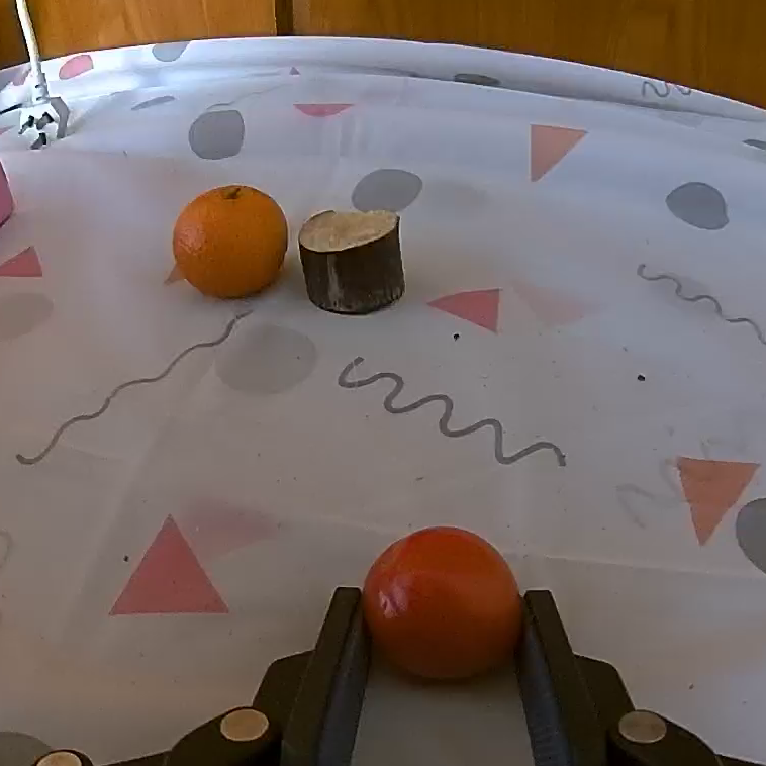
please estimate depth for the cut stub seen at (351, 250)
(in cm) Answer: 18.1 centimeters
How far does the tomato lie from the point of view of this shot? (in cm) Answer: 10.5 centimeters
Distance from the cut stub seen at (351, 250) to the tomato seen at (441, 592)? (in cm) Answer: 11.7 centimeters
need width of the tomato
(in cm) Answer: 2.8 centimeters
2 centimeters: is the cut stub seen at (351, 250) wider than that? Answer yes or no. Answer: Yes
